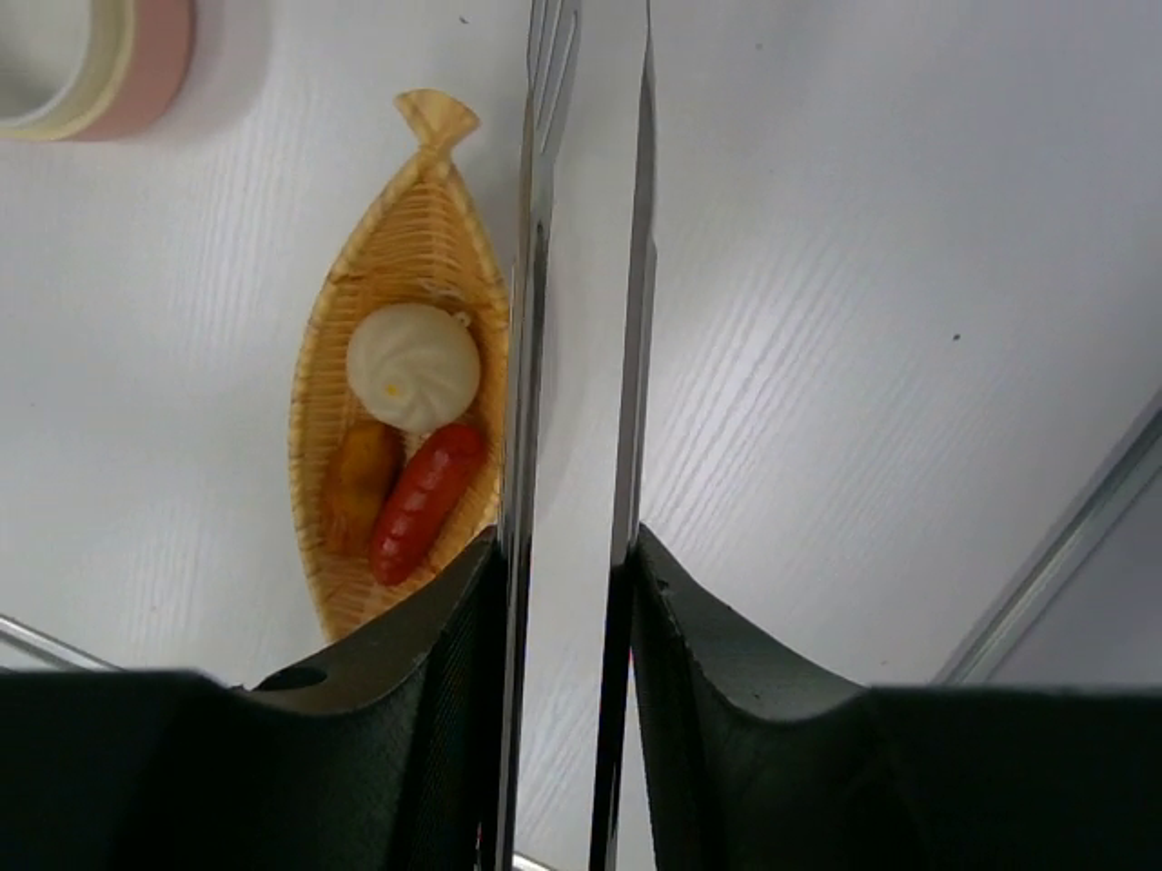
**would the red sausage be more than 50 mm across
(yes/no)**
No

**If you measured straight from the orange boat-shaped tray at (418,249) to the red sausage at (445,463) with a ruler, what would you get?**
96 mm

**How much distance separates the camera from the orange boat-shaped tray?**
312 mm

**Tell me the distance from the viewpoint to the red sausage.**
324 mm

